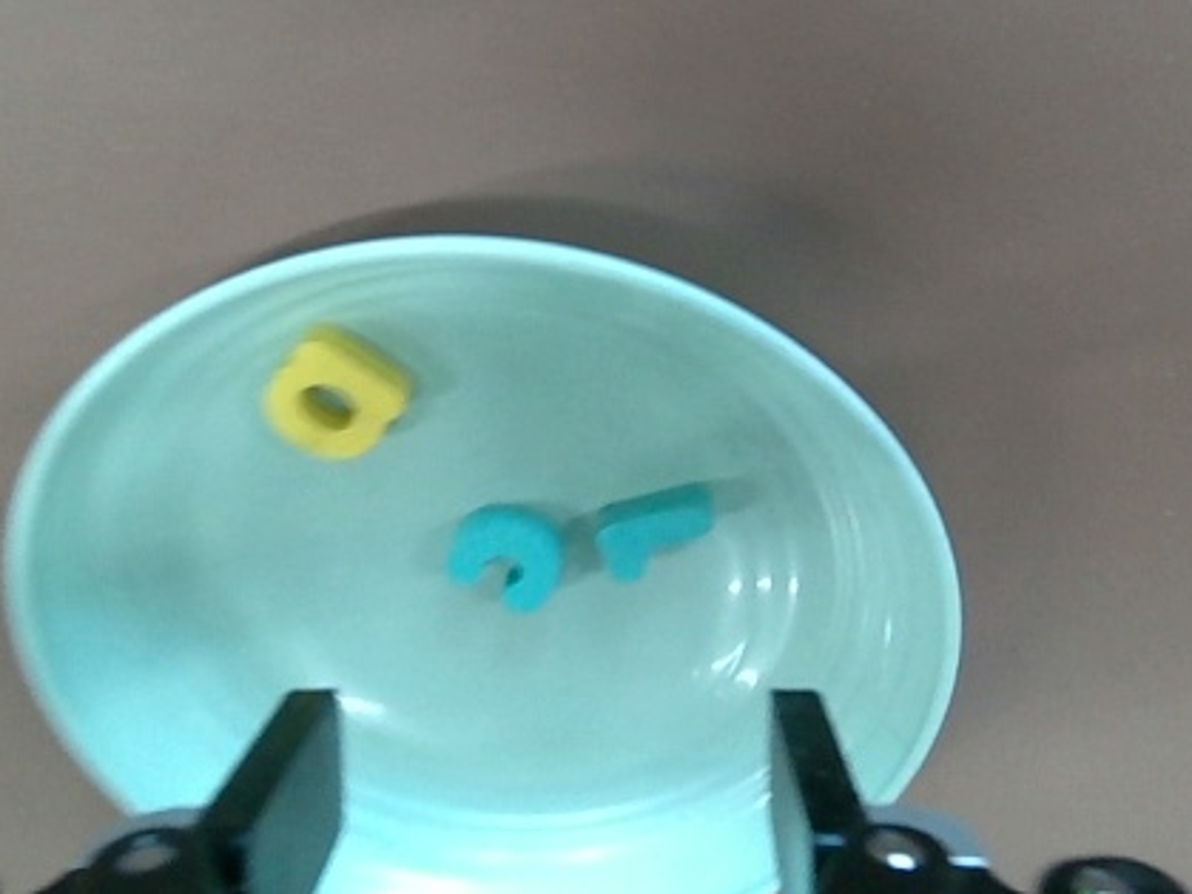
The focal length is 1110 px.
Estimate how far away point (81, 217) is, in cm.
21.3
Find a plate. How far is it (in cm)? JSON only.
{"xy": [553, 767], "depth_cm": 27.6}
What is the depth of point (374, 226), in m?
0.21
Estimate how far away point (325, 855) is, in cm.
14.9
